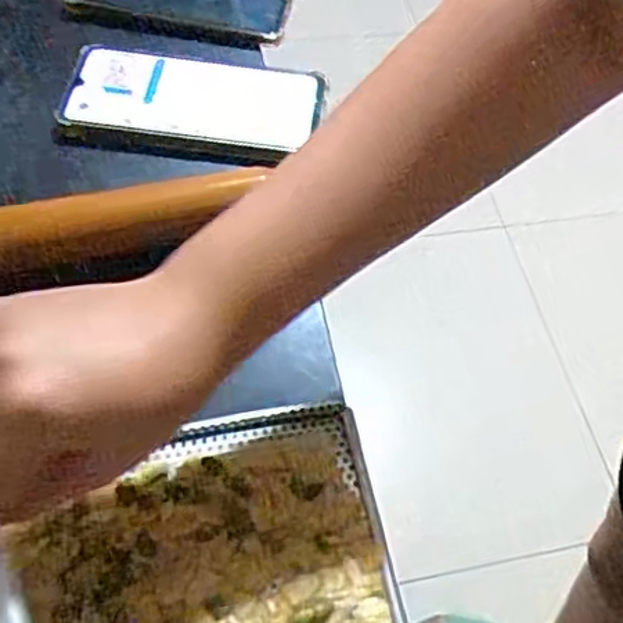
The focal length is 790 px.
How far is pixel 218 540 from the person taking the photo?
1.203 ft

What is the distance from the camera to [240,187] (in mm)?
451

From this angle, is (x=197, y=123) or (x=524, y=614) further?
(x=524, y=614)

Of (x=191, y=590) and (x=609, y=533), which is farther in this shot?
(x=609, y=533)

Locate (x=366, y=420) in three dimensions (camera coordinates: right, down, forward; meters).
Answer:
(0.077, 0.150, 1.112)

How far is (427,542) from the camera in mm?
1166

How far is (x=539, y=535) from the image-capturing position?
1.177 meters

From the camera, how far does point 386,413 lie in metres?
1.110

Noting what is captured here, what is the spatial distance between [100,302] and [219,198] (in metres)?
0.141

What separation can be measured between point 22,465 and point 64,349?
4.3 cm

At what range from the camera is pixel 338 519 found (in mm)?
378

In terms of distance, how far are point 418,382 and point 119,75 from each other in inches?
27.23

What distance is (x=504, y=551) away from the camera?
1175mm

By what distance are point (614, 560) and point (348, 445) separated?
0.480 metres

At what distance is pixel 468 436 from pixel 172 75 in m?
0.769

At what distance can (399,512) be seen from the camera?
1.154 meters

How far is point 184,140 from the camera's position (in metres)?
0.503

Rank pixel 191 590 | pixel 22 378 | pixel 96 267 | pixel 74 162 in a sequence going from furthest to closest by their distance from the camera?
pixel 74 162 > pixel 96 267 > pixel 191 590 > pixel 22 378

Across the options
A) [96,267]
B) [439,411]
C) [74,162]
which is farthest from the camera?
[439,411]

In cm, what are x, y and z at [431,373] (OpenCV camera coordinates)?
(16.7, 8.5, 110.1)

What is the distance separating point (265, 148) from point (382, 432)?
687mm

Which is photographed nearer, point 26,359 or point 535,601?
point 26,359

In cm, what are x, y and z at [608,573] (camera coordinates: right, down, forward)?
(28.4, 24.9, 76.5)
